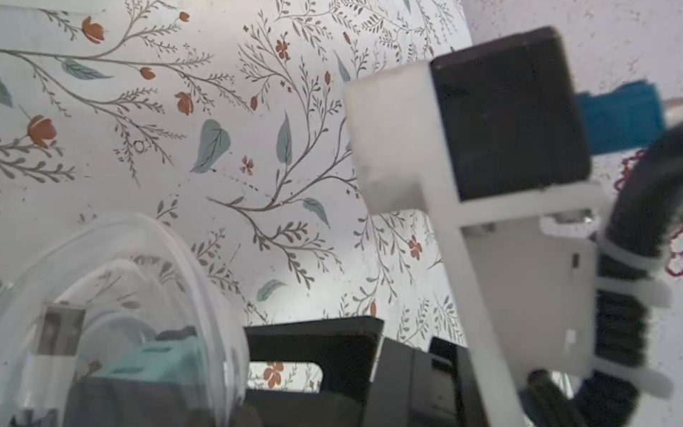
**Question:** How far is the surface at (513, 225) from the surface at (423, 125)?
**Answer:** Around 26 mm.

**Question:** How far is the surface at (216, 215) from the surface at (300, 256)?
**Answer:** Around 62 mm.

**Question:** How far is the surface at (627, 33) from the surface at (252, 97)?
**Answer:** Around 494 mm.

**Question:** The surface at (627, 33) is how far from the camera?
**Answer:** Depth: 586 mm.

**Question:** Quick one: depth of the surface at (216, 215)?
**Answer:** The camera is 229 mm from the surface at (216, 215).

